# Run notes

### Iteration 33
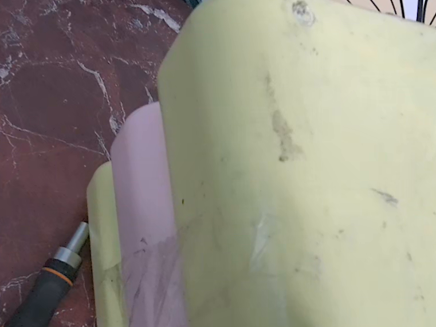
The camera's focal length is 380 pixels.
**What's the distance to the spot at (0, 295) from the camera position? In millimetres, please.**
257 millimetres

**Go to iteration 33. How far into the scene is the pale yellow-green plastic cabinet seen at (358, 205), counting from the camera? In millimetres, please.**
122 millimetres

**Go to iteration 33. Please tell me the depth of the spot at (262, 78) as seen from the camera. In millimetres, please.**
127 millimetres


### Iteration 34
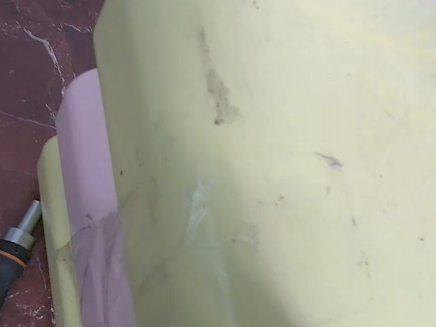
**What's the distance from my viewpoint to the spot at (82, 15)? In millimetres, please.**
365 millimetres

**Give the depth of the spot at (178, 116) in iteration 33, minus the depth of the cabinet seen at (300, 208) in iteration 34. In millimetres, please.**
39 millimetres


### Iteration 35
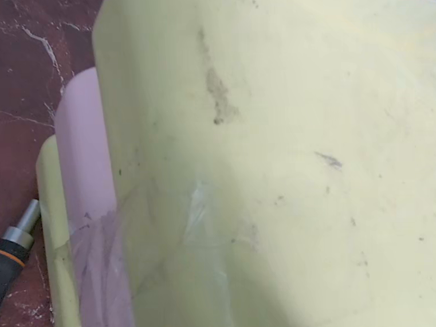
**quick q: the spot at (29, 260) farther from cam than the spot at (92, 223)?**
Yes

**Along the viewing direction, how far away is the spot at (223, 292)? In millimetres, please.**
94 millimetres

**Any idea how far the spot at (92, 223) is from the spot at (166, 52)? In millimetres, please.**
87 millimetres

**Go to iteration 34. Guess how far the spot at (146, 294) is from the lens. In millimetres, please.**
109 millimetres

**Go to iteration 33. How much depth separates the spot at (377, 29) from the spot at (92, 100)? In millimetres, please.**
187 millimetres

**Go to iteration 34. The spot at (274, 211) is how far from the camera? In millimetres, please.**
105 millimetres

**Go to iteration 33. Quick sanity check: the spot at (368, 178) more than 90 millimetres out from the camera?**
Yes

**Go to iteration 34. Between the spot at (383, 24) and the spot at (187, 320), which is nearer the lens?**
The spot at (187, 320)

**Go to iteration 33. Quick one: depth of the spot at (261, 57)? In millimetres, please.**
130 millimetres

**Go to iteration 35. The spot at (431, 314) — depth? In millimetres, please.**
128 millimetres

